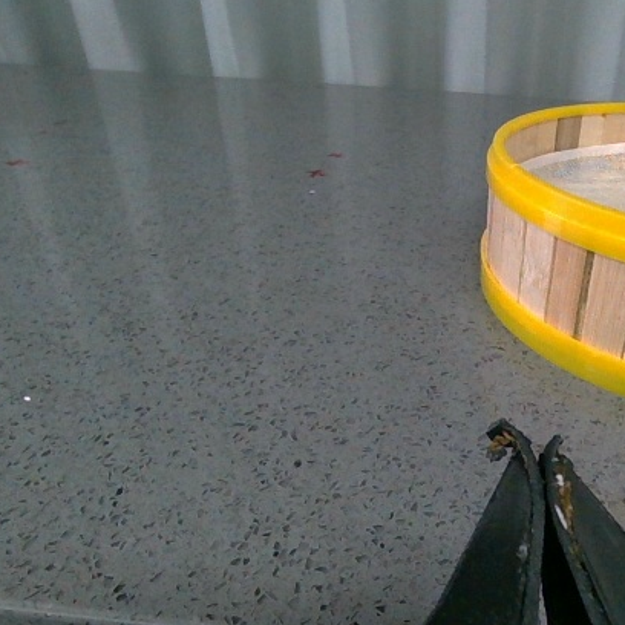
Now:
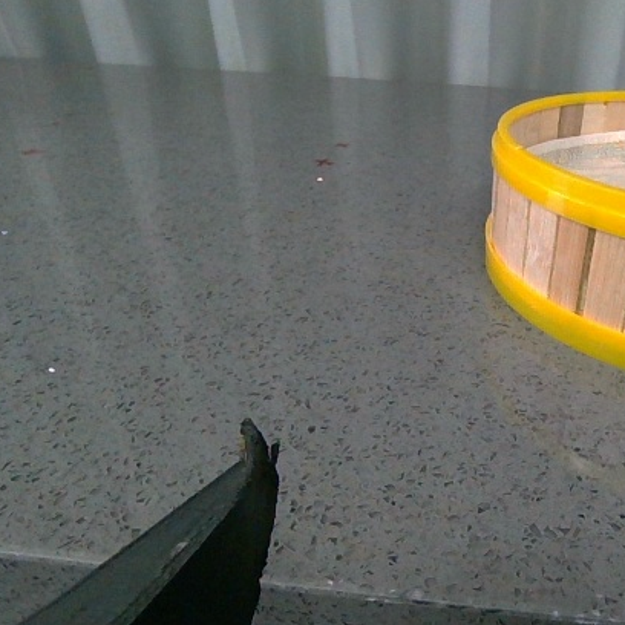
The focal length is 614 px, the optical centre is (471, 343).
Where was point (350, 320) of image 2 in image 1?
[339, 344]
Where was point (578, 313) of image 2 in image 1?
[576, 337]
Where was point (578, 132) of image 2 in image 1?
[575, 145]
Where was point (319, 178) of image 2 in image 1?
[311, 190]
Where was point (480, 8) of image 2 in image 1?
[476, 14]
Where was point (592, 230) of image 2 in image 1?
[590, 253]
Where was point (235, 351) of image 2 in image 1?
[219, 377]
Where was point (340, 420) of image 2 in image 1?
[328, 453]
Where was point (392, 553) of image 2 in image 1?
[380, 602]
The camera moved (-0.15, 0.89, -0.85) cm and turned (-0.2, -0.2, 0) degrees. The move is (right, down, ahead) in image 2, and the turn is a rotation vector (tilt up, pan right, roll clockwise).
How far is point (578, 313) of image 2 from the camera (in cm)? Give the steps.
Match in image 1: (576, 337)
Lens distortion: small
With the camera's turn undone = (576, 337) rotated by (0.2, 0.2, 0) degrees = (578, 335)
Parallax in y = 335 - 313 = 22 px
Pixels from centre = 335 - 343 = -8 px
Depth = (focal length · move down - pixels from centre · move ahead) / parallax = (614 · 0.89 - (-8) · (-0.85)) / 22 = (546.46 - 6.8) / 22 = 539.66 / 22 = 24.5 cm
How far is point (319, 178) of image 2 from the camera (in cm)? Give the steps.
Match in image 1: (311, 190)
Lens distortion: small
With the camera's turn undone = (311, 190) rotated by (0.2, 0.2, 0) degrees = (313, 188)
Parallax in y = 188 - 178 = 10 px
Pixels from centre = 188 - 343 = -155 px
Depth = (focal length · move down - pixels from centre · move ahead) / parallax = (614 · 0.89 - (-155) · (-0.85)) / 10 = (546.46 - 131.75) / 10 = 414.71 / 10 = 41.5 cm
